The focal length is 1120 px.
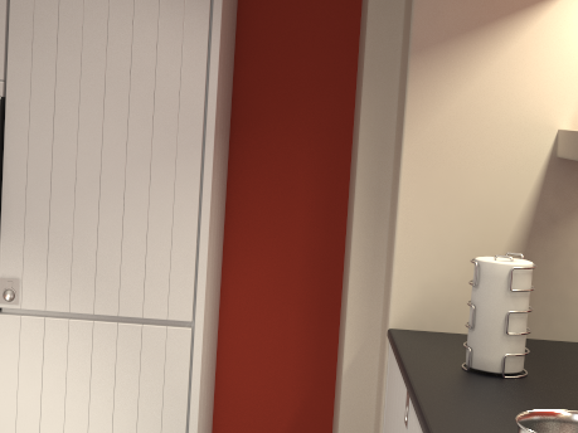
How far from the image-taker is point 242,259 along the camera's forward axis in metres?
4.15

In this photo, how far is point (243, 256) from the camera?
415 cm

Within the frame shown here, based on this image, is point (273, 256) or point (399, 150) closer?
point (399, 150)

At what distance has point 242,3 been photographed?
4060 mm

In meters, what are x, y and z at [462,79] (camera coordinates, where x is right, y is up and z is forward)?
(0.52, 0.41, 3.38)

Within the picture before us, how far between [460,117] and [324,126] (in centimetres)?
81

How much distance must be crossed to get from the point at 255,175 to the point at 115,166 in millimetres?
836

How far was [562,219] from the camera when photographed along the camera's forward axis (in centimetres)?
342

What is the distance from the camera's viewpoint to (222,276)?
4.15m

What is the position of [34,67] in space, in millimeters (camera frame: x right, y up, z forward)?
(-776, 456, 3358)

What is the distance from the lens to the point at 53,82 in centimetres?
336

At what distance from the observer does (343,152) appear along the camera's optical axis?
4.11m

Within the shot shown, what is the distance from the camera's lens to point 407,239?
343 cm

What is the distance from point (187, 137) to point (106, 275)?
1.62ft

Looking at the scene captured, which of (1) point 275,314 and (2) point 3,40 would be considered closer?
(2) point 3,40

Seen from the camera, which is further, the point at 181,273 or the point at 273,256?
the point at 273,256

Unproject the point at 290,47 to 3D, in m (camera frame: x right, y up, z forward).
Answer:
(0.00, 0.62, 4.07)

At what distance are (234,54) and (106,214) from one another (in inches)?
38.1

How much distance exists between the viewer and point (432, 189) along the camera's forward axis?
3413 millimetres

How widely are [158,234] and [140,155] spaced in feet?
0.82

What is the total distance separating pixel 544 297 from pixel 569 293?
7 cm
